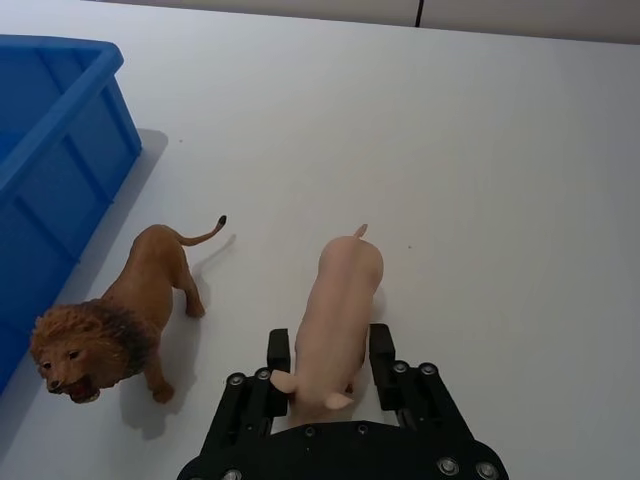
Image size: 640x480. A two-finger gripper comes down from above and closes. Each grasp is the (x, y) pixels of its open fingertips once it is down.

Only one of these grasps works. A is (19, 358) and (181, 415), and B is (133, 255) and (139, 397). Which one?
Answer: A

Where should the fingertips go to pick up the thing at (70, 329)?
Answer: [[72, 294], [206, 345]]

